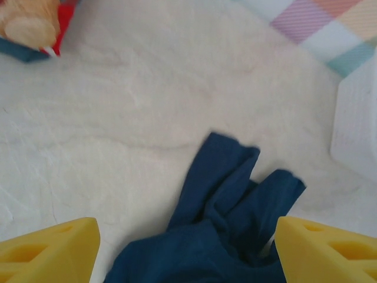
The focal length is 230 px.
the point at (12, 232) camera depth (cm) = 25.4
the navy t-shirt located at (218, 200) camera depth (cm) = 33.9
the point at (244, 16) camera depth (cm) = 45.7
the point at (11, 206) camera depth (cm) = 25.8
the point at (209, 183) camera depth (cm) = 35.0
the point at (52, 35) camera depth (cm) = 24.8
